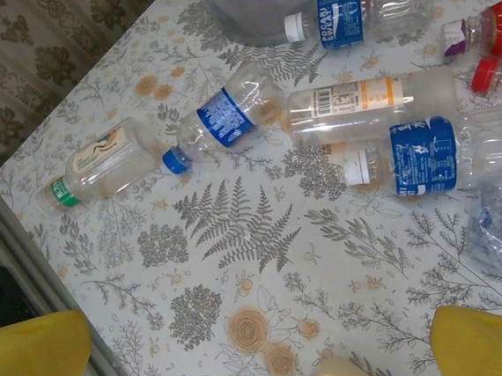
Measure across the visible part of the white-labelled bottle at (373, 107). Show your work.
Physical size: about 14.6 cm
Edges: (291, 122), (455, 94)
Size in pixels = sqrt((455 - 291)^2 + (122 - 94)^2) = 166 px
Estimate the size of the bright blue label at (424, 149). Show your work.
Physical size: about 5.9 cm
Edges: (421, 121), (429, 192)
Size in pixels = sqrt((429 - 421)^2 + (192 - 121)^2) = 71 px
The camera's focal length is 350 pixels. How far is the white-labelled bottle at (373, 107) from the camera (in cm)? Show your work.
Distance from the camera = focal length * physical size / size in pixels = 350 * 14.6 / 166 = 30.8 cm
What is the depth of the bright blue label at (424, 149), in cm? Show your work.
Distance from the camera = focal length * physical size / size in pixels = 350 * 5.9 / 71 = 29.1 cm
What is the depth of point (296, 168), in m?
0.38
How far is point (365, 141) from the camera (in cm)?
34.7
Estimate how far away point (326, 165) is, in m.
0.36
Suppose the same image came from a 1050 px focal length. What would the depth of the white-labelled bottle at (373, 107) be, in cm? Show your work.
Distance from the camera = focal length * physical size / size in pixels = 1050 * 14.6 / 166 = 92.3 cm
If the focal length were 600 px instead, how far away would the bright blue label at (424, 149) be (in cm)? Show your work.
Distance from the camera = focal length * physical size / size in pixels = 600 * 5.9 / 71 = 49.9 cm
